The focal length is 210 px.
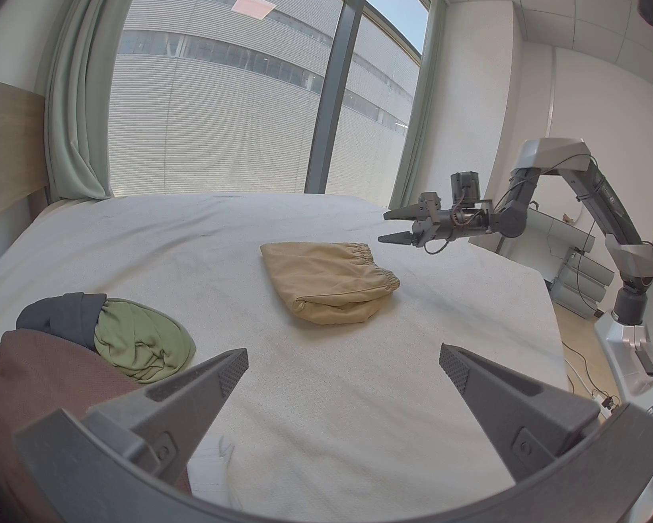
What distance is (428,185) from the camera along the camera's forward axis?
1838mm

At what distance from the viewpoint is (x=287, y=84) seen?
1.063 metres

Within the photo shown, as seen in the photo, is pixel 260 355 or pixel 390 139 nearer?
pixel 260 355

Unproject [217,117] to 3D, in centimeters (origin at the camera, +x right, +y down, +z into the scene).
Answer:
(-63.0, -79.5, 92.6)

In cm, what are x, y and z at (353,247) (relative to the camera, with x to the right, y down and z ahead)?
(6.5, -3.5, 50.0)

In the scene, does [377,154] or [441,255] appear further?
[377,154]

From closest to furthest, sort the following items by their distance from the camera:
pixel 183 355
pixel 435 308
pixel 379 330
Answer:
pixel 183 355 < pixel 379 330 < pixel 435 308

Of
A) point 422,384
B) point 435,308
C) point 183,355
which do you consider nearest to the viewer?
point 183,355

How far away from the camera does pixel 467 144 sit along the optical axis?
4.831ft

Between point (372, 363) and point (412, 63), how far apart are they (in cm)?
263.1

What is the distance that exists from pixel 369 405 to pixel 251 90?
148.7cm

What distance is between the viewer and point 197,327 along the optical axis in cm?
26.3

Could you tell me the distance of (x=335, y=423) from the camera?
189 millimetres

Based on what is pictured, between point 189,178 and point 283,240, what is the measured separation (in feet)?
2.862

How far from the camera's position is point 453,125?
4.913 ft

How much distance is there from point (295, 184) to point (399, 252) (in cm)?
111.4

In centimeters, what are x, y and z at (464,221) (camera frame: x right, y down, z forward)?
(25.3, -7.0, 32.5)

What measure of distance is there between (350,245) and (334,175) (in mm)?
1235

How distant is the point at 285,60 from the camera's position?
3.150 feet

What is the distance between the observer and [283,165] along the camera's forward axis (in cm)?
135.8

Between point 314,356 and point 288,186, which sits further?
point 288,186

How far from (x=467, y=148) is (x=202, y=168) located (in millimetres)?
2137

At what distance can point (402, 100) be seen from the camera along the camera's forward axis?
1621 millimetres
